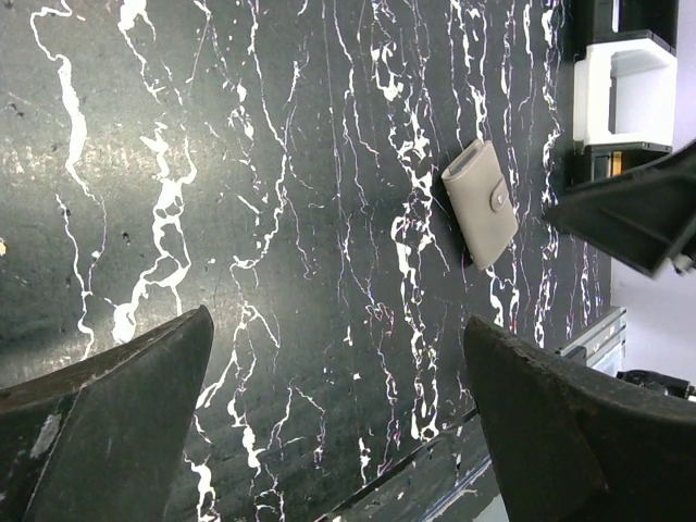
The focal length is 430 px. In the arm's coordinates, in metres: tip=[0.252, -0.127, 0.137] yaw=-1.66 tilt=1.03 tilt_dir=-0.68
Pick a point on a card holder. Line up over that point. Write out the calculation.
Card holder: pixel (474, 182)
Going straight down, the gripper lands at: (188, 284)
Gap right in the picture ≈ 0.256 m
Gap up in the picture ≈ 0.075 m
Picture right, in the arm's axes = (cos(yaw), sin(yaw)) = (cos(-1.66), sin(-1.66)) = (-0.089, -0.996)
Picture up, in the arm's axes = (-sin(yaw), cos(yaw)) = (0.996, -0.089)
Move = gap right * picture right + gap up * picture up = 0.256 * (-0.089, -0.996) + 0.075 * (0.996, -0.089) = (0.052, -0.262) m
New position = tip + move = (0.252, -0.127) + (0.052, -0.262) = (0.304, -0.389) m
Distance to move = sqrt(0.052^2 + (-0.262)^2) = 0.267 m
Lined up before the move (within 0.02 m)? 0.267 >= 0.02, so no
